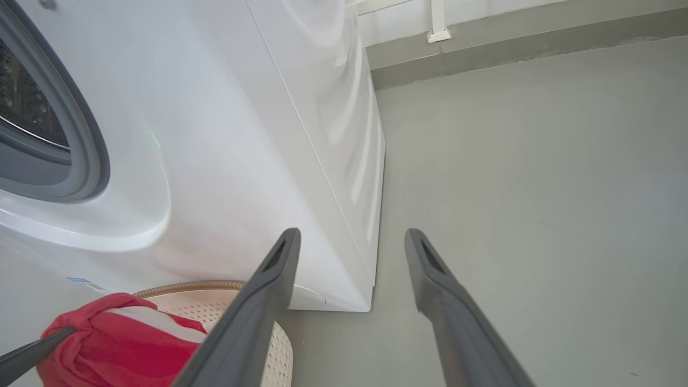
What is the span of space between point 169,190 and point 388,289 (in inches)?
13.16

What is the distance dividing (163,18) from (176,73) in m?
0.028

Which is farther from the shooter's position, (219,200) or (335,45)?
(335,45)

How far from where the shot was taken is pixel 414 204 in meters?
0.549

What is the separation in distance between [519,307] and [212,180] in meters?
0.400

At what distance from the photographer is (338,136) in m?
0.315

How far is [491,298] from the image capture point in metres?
0.375

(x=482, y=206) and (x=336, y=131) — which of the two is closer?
(x=336, y=131)

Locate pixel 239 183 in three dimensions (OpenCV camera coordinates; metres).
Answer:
(-0.084, -0.026, 0.208)

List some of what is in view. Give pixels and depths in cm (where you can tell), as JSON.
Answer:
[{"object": "white pipe bracket", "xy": [438, 35], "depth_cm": 92.6}, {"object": "grey rubber ring", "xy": [81, 150]}]

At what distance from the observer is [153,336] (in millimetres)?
282

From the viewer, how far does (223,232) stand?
266 millimetres

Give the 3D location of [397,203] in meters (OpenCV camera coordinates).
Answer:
(0.107, -0.025, 0.567)

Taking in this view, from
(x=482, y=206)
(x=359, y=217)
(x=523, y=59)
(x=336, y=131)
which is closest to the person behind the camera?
(x=336, y=131)

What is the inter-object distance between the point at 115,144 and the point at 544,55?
1046 millimetres

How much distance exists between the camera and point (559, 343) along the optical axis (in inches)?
12.43

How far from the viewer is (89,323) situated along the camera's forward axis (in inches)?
10.29

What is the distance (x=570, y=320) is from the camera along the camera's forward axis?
0.328 meters
